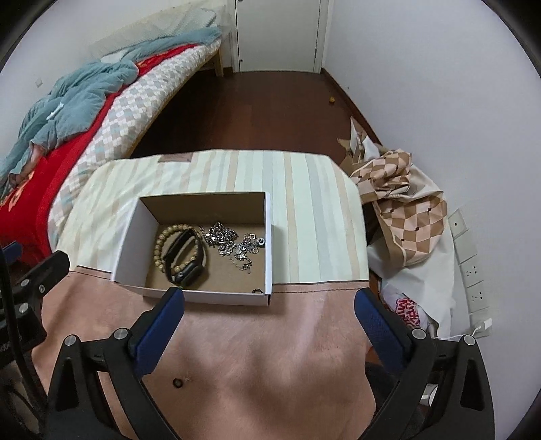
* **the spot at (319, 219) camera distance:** 30.4 centimeters
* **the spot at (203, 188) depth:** 33.5 centimeters
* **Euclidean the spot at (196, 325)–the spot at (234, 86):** 191.0 centimeters
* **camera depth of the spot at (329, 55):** 146.5 centimeters
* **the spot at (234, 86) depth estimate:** 151.9 centimeters
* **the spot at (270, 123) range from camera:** 119.1 centimeters
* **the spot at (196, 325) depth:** 23.0 centimeters
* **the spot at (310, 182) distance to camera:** 33.4 centimeters
